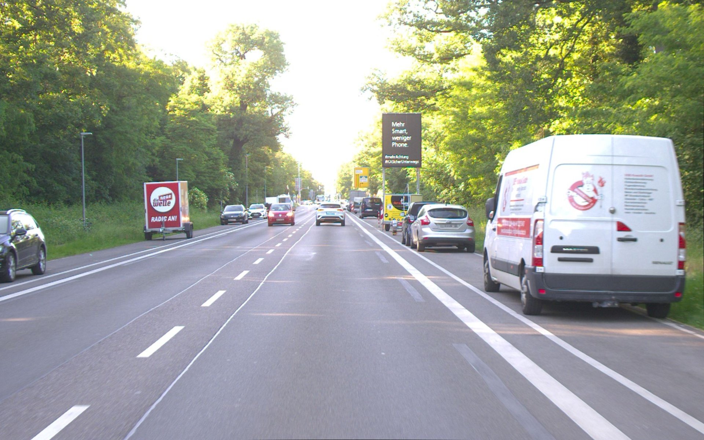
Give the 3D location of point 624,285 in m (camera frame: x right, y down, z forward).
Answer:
(3.54, 0.89, 16.16)

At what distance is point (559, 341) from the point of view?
14057 mm

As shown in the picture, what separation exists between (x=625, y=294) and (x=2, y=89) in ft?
159

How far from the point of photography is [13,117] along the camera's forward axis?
49974 millimetres

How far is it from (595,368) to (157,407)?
447 centimetres

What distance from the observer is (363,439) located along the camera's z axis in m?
8.19

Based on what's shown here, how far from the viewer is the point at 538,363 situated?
12.1 m

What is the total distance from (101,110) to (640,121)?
147ft

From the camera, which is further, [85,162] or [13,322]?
[85,162]

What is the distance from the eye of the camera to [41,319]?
16.6 metres

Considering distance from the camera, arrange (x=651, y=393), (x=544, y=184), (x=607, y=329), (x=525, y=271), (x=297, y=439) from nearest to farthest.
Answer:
(x=297, y=439), (x=651, y=393), (x=607, y=329), (x=544, y=184), (x=525, y=271)

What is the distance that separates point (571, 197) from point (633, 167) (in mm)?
893

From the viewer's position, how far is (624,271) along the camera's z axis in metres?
16.2

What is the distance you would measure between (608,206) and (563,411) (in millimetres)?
7315

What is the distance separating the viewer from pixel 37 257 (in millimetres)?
26656

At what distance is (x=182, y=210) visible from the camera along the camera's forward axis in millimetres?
55127

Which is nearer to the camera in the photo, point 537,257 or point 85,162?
point 537,257

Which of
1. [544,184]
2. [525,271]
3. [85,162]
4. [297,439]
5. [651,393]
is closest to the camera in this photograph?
[297,439]

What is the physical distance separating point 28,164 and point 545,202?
160 ft

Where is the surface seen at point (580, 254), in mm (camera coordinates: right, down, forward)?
(2981, 495, 16202)

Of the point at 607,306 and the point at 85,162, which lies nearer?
the point at 607,306

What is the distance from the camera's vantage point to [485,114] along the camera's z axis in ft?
226

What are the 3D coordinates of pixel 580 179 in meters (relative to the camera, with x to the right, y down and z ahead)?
(2.99, -0.46, 16.27)
